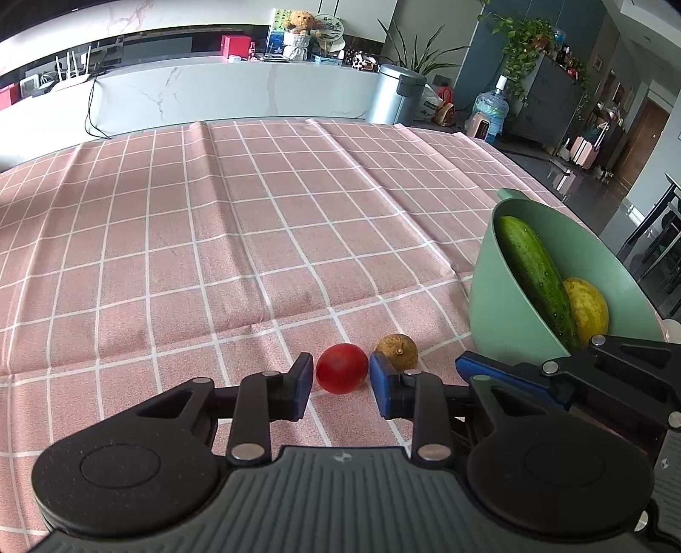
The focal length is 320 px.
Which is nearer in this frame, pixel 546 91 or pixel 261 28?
pixel 261 28

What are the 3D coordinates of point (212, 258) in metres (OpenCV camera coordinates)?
(-0.092, -0.018, 0.212)

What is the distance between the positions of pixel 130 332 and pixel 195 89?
145.6 cm

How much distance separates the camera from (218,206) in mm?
249

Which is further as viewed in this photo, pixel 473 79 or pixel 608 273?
pixel 473 79

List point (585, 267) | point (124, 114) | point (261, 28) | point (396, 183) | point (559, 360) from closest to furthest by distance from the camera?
point (559, 360) → point (585, 267) → point (396, 183) → point (124, 114) → point (261, 28)

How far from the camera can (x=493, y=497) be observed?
44 mm

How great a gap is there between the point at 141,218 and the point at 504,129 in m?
2.836

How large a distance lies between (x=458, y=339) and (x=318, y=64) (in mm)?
1646

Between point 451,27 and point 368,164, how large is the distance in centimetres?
221.6

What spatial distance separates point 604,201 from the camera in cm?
238.5

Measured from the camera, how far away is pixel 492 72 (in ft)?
6.626

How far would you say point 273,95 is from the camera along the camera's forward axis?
1360 millimetres

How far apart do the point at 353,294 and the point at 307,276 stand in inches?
1.33

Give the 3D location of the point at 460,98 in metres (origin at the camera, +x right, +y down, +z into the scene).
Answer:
(0.964, -1.518, 2.137)

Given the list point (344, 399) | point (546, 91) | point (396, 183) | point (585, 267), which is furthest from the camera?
point (546, 91)

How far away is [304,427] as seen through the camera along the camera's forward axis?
151 mm

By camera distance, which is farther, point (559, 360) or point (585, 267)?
point (585, 267)

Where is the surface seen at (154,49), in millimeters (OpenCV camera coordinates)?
(-958, -1193, 1063)

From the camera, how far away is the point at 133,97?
100.3cm

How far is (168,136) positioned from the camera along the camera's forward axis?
0.328 metres

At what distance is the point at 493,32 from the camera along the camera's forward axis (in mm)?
1604

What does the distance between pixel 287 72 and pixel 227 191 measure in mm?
1411
